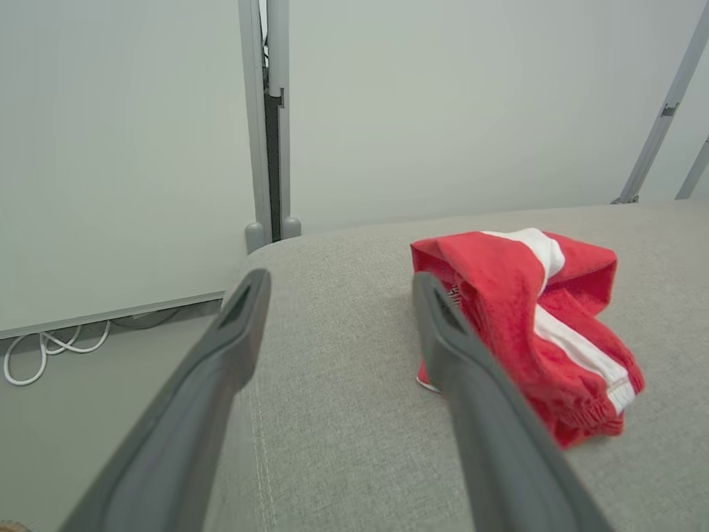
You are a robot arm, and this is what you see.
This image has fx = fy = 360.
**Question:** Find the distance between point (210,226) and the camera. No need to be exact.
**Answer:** Approximately 72 centimetres

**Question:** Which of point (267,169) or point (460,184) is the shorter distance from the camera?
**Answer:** Point (267,169)

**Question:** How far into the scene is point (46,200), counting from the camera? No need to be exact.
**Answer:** Approximately 58 centimetres

